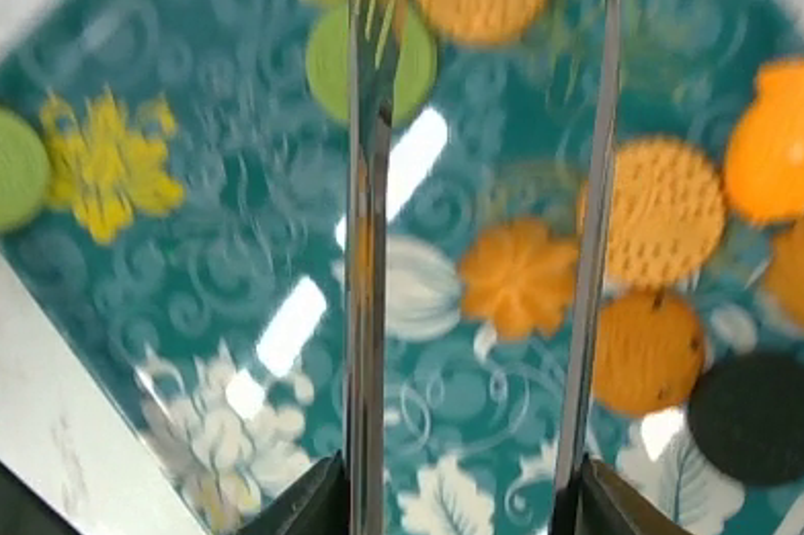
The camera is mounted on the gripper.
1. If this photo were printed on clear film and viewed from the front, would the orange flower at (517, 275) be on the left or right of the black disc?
left
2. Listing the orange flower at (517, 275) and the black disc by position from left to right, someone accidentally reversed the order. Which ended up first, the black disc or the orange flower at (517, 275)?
the black disc
